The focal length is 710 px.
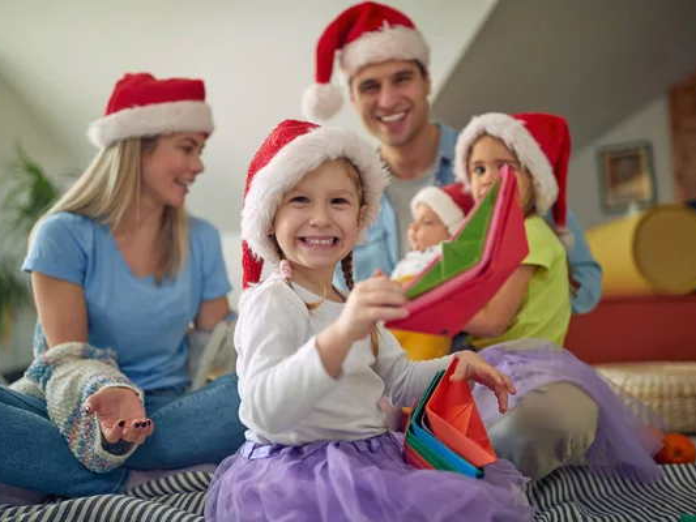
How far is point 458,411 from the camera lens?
1075mm

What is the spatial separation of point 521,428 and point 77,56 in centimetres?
317

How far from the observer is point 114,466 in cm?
150

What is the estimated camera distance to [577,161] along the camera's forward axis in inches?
200

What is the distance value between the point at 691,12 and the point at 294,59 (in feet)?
7.75

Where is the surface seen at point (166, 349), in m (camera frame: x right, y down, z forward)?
(-0.48, 0.23, 1.86)

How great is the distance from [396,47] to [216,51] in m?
1.57

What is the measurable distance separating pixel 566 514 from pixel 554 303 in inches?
19.9

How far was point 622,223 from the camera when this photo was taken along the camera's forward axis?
127 inches

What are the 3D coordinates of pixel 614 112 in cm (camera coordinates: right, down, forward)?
(181, -101, 479)

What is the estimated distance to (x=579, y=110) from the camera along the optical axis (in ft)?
14.5

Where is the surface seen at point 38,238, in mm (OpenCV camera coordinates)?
(-759, -56, 1740)

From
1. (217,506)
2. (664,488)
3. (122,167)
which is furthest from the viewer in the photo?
(122,167)

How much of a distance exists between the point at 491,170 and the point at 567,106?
2737mm

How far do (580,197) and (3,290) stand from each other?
3775 millimetres

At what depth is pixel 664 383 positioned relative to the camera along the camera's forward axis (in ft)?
7.92

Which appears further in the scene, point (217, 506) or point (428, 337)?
point (428, 337)

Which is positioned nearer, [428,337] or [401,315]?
[401,315]

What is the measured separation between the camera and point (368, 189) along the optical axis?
1.19 m

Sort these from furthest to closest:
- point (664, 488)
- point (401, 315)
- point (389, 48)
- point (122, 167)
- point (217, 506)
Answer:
point (389, 48)
point (122, 167)
point (664, 488)
point (217, 506)
point (401, 315)

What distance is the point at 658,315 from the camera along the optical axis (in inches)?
119

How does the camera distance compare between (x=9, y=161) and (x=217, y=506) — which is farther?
(x=9, y=161)

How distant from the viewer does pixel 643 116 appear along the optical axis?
5.01 m
